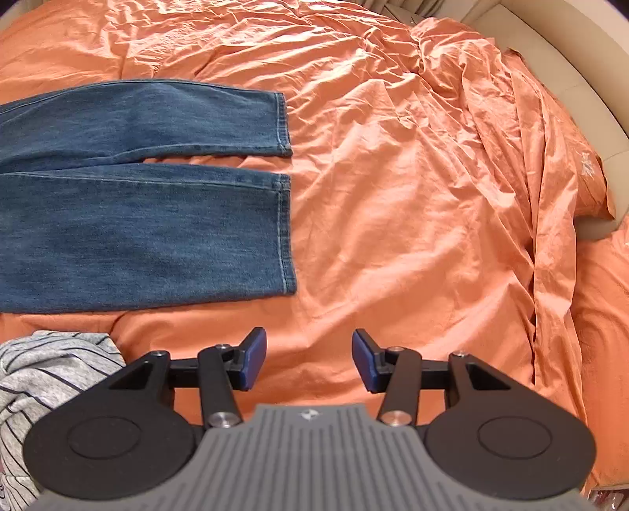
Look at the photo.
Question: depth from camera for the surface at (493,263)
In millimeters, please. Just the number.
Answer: 454

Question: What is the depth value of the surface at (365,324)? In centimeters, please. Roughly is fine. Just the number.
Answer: 35

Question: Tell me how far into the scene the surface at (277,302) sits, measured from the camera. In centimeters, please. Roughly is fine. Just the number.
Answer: 35

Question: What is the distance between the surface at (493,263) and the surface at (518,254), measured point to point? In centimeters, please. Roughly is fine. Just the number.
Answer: 8

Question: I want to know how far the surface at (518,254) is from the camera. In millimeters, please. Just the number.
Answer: 463

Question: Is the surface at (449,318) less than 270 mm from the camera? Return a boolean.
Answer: false

